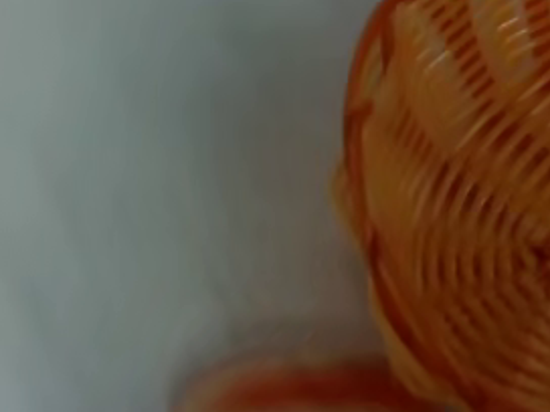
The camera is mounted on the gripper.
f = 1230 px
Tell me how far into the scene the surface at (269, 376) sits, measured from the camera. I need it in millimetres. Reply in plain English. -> Roughly 232 millimetres.
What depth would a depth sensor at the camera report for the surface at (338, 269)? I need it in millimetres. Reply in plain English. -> 286 millimetres.
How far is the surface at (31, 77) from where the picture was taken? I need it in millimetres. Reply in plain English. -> The camera is 288 millimetres from the surface at (31, 77).
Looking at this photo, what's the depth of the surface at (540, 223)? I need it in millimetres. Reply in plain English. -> 290 millimetres or so.
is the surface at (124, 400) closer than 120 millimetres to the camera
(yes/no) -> no
